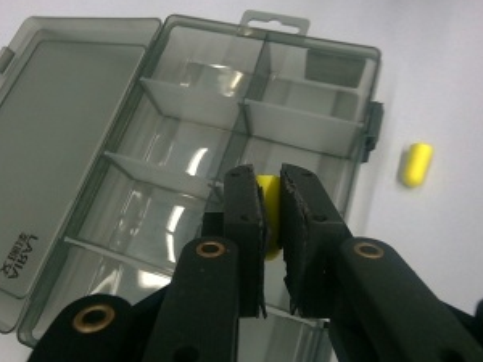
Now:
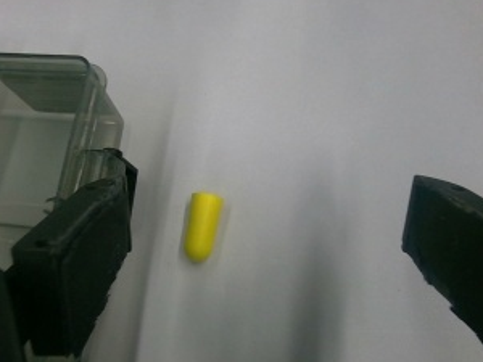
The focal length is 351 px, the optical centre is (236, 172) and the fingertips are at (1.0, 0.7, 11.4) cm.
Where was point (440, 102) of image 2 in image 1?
out of view
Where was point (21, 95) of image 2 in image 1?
[308, 67]
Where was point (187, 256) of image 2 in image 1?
[402, 183]
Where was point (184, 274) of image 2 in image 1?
[398, 194]
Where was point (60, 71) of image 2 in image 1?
[354, 55]
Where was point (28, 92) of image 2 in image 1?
[315, 65]
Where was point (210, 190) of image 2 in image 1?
[424, 143]
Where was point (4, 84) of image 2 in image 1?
[305, 58]
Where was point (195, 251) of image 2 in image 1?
[412, 179]
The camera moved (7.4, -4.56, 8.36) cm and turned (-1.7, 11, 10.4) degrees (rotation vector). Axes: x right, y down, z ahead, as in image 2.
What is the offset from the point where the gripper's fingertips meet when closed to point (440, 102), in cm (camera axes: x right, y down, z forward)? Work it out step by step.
In image 1: out of view, so can't triangulate
Estimated depth ≈ 15.5 cm
Right of the camera = (x − centre x) × depth / focal length = (440 − 236) × 15.5 / 351 = 9.0 cm
Down from the camera = (y − centre y) × depth / focal length = (102 − 172) × 15.5 / 351 = -3.1 cm
From the fingertips = (right, down, depth) − fingertips = (9.0, -3.1, 15.5) − (1.0, 0.7, 11.4) = (8.0, -3.8, 4.1) cm
If I closed now, would that point be between the fingertips? no
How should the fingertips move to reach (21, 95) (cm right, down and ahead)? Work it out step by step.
In image 1: (308, 67)
Lens distortion: small
With the camera's turn undone = (308, 67) rotated by (1.7, -11, -10.4) degrees = (220, 52)
Parallax in x = 220 − 21 = 199 px
Pixels from centre = 220 − 236 = -16 px
Depth = (focal length × move right − pixels from centre × move ahead) / parallax = (351 × 7.4 − (-16) × 8.36) / 199 = (2597.4 − (-133.76)) / 199 = 2731.16 / 199 = 13.7 cm
Right of the camera = (x − centre x) × depth / focal length = (21 − 236) × 13.7 / 351 = -8.4 cm
Down from the camera = (y − centre y) × depth / focal length = (95 − 172) × 13.7 / 351 = -3.0 cm
From the fingertips = (right, down, depth) − fingertips = (-8.4, -3.0, 13.7) − (1.0, 0.7, 11.4) = (-9.4, -3.7, 2.3) cm
If I closed now, would that point be between the fingertips? no
